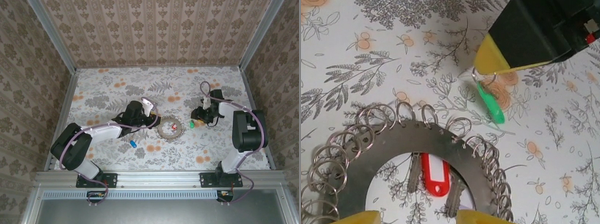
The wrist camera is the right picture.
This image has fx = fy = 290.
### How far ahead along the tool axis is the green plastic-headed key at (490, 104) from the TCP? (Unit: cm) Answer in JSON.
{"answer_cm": 18.5}

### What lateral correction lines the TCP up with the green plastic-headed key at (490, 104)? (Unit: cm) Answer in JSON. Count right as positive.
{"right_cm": 7.2}

